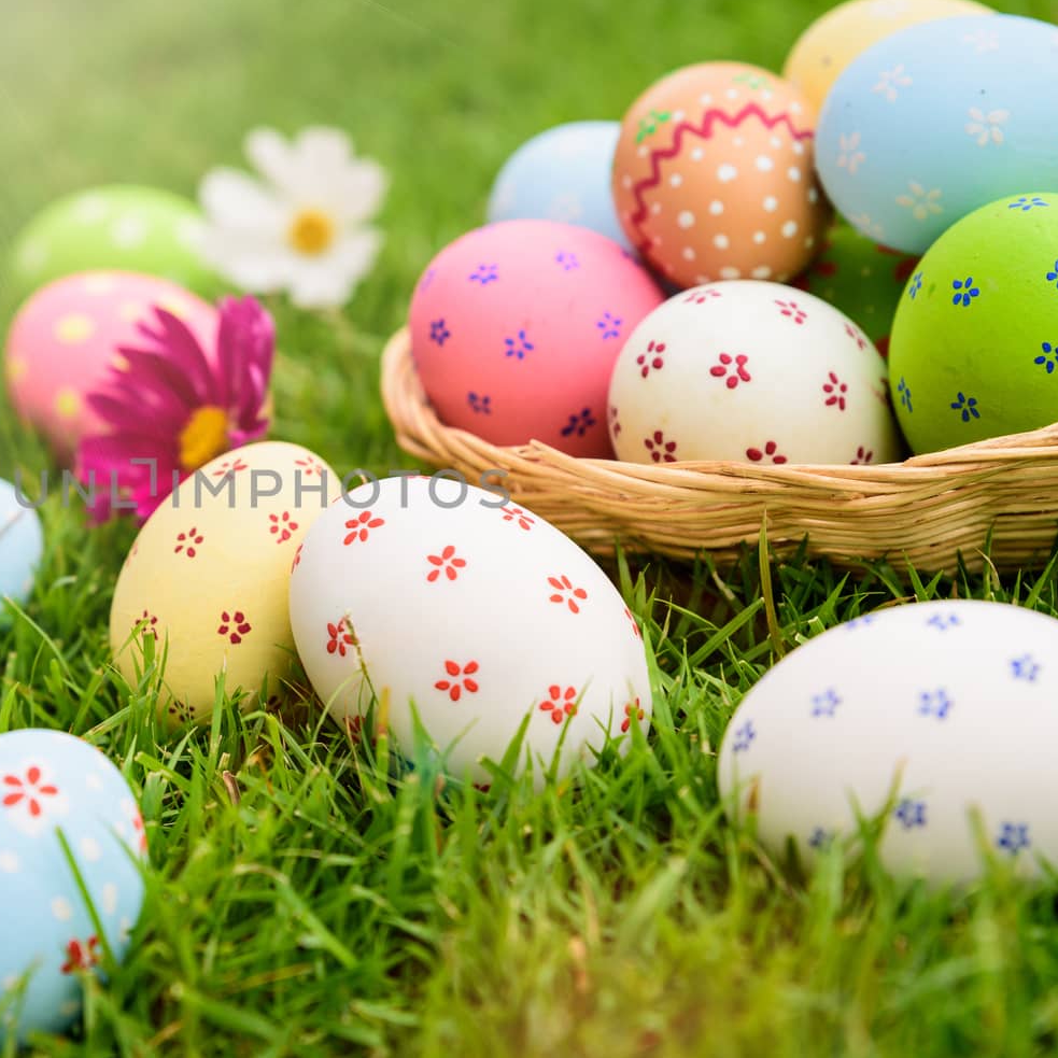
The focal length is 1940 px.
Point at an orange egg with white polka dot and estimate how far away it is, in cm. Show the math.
Location: (720, 175)
Endpoints: (688, 67), (755, 279)
Span in the image = sqrt((755 - 688)**2 + (279 - 67)**2) = 222 px
Actual span ~ 4.2 cm
Distance from the camera = focal length * actual span / span in the image = 1940 * 4.2 / 222 = 36.7 cm
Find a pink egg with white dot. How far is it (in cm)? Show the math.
Location: (527, 333)
Endpoints: (448, 423), (608, 239)
Span in the image = sqrt((608 - 448)**2 + (423 - 239)**2) = 244 px
Actual span ~ 4.7 cm
Distance from the camera = focal length * actual span / span in the image = 1940 * 4.7 / 244 = 37.4 cm
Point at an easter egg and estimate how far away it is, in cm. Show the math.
Location: (465, 629)
Endpoints: (300, 549), (648, 715)
Span in the image = sqrt((648 - 300)**2 + (715 - 549)**2) = 386 px
Actual span ~ 6.1 cm
Distance from the camera = focal length * actual span / span in the image = 1940 * 6.1 / 386 = 30.7 cm
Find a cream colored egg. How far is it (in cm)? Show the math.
Location: (220, 577)
Endpoints: (160, 701), (284, 446)
Span in the image = sqrt((284 - 160)**2 + (701 - 446)**2) = 284 px
Actual span ~ 4.9 cm
Distance from the camera = focal length * actual span / span in the image = 1940 * 4.9 / 284 = 33.5 cm
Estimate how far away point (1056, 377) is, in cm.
32.1
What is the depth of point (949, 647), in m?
0.29
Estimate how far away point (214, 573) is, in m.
0.33
